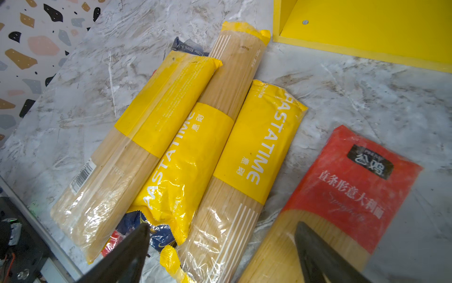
- To place a cup beside the dark blue pack located at (156, 235) on the side away from the PASTATIME pack located at (254, 151), should it go left or right of the dark blue pack located at (156, 235) in the image?
- Left
- If you faced the camera, which of your ears, right or left, would be nearer to the dark blue pack located at (156, 235)?
- Right
- After mirroring the image top-to-bottom, which would appear higher, the dark blue pack located at (156, 235) or the PASTATIME pack located at (254, 151)?
- The dark blue pack
- In the camera image, with column numbers increasing rightward, does the PASTATIME pack located at (254, 151) have a larger or smaller column number than the gripper?
- Larger
